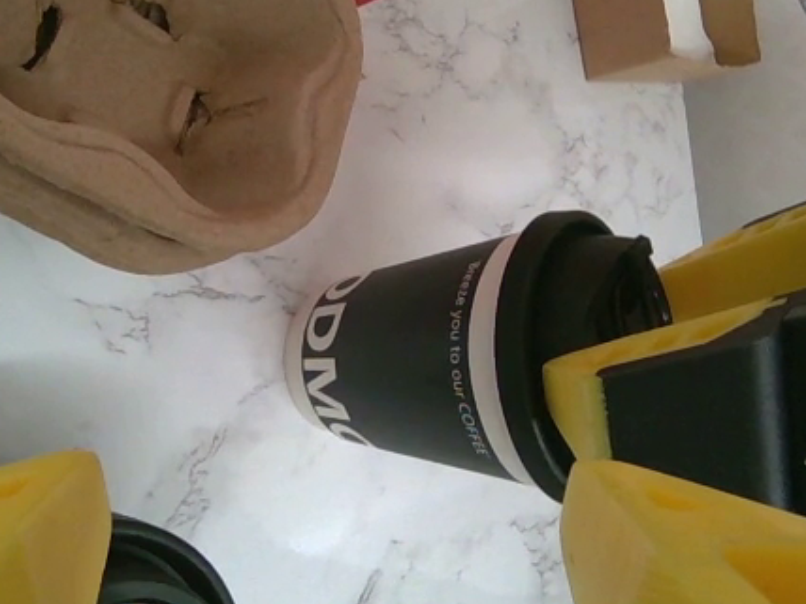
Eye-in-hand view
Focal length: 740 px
1. If the picture were mirrored vertically, on which side of the takeout coffee @ 419,362 would the brown cup carrier @ 108,61 show up, left or right?
left
2. To move the brown cup carrier @ 108,61 toward the frame edge it is already nearest, should the wrist yaw left or right?
right
